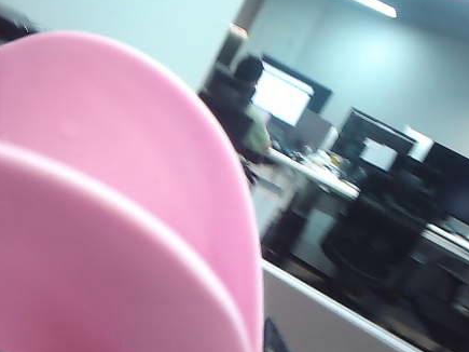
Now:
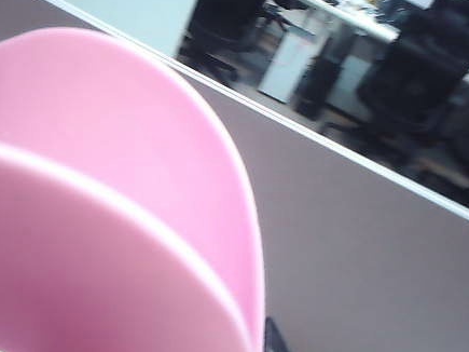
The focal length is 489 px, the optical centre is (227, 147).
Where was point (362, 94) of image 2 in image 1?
[326, 247]
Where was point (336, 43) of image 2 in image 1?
[302, 197]
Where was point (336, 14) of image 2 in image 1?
[302, 170]
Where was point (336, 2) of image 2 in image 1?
[301, 159]
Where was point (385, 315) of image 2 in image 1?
out of view
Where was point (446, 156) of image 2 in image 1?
[412, 316]
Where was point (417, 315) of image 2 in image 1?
out of view
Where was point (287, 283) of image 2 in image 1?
out of view
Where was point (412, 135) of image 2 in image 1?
[377, 292]
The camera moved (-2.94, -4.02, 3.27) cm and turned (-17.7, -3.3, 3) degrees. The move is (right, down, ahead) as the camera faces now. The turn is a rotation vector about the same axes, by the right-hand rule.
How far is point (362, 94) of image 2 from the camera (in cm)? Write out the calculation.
Same point in image 1: (326, 247)
Lens distortion: small
Without the rotation = (326, 247) rotated by (17.7, 3.3, -3) degrees = (356, 89)
Shift in x = 356 − 362 = -6 px, too small to triangulate
Estimated depth ≈ 307.4 cm
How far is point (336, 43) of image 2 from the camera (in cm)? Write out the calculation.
Same point in image 1: (302, 197)
Lens distortion: small
Without the rotation = (302, 197) rotated by (17.7, 3.3, -3) degrees = (331, 39)
Shift in x = 331 − 336 = -5 px, too small to triangulate
Estimated depth ≈ 332.5 cm
